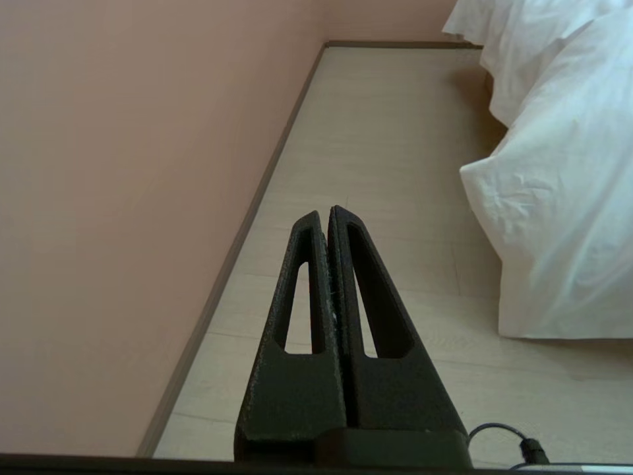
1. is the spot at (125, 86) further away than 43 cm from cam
Yes.
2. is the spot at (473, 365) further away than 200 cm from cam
No.
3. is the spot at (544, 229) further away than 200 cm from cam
No.
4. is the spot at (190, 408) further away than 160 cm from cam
No.
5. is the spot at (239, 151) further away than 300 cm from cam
No.
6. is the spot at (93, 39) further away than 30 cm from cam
Yes.
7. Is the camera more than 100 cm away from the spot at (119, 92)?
No.
